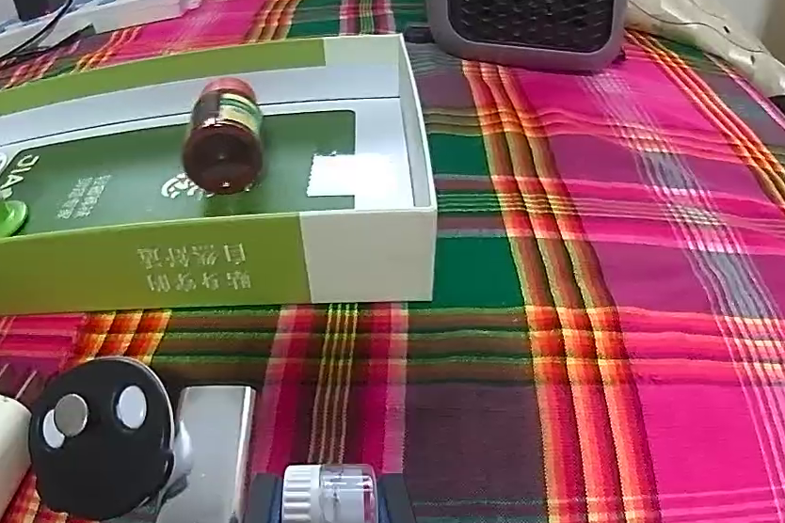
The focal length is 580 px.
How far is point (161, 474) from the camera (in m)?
0.129
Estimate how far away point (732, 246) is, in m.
0.183
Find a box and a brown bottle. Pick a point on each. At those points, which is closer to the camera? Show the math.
Box: at (338, 222), depth ≈ 15.6 cm
Brown bottle: at (223, 141), depth ≈ 20.5 cm
Compare the depths: 15.6 < 20.5
Closer: box
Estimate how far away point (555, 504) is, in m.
0.130
